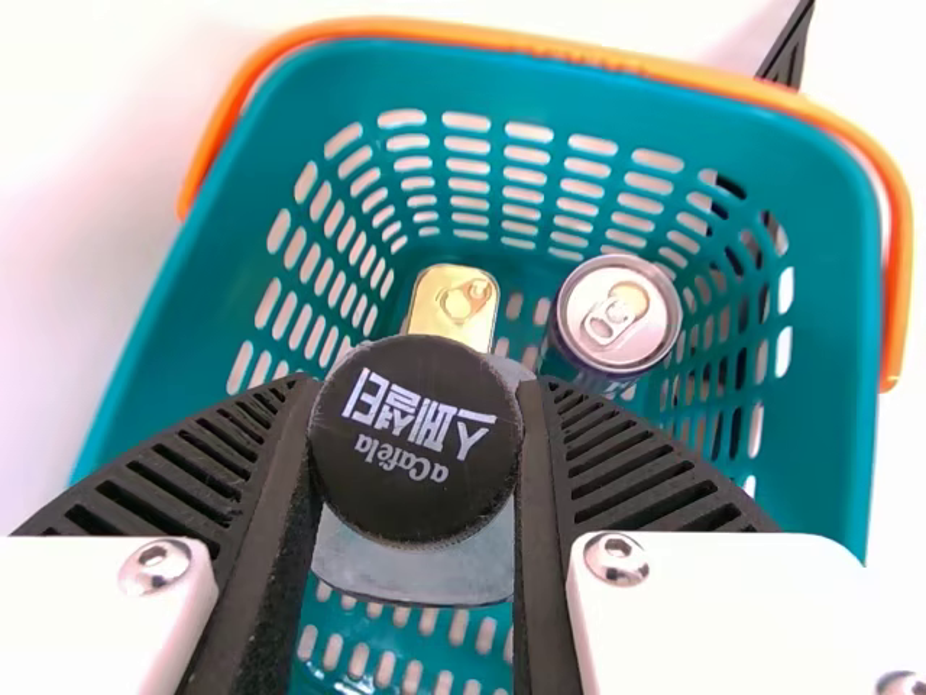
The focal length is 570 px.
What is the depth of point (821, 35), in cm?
30.0
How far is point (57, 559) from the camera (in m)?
0.07
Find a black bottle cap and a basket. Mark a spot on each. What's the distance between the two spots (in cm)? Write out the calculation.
Black bottle cap: at (417, 485), depth ≈ 9.9 cm
Basket: at (159, 369), depth ≈ 21.1 cm
Gap in the image plane ≈ 10.7 cm
Depth gap = 21.1 - 9.9 = 11.2 cm
Distance = √(gap in the image plane² + depth gap²) = √(10.7² + 11.2²) = 15.5 cm
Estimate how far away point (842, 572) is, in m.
0.06
